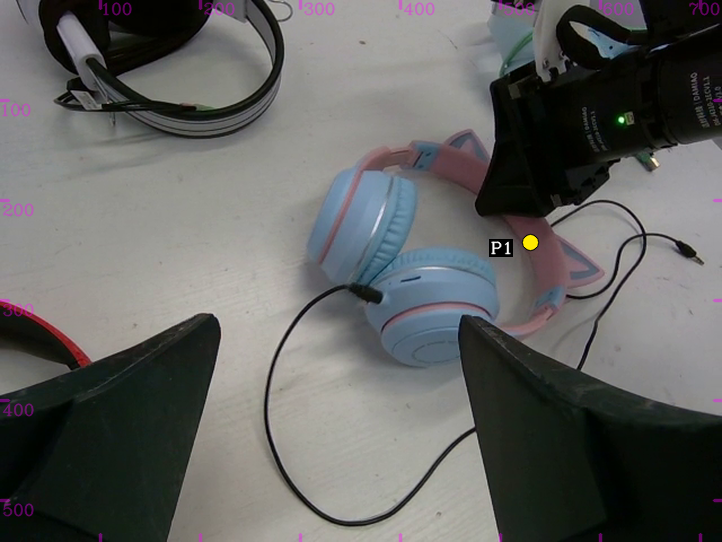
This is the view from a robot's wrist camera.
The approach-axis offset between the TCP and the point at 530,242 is 17.5cm.
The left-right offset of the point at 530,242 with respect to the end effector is 15.3cm right.
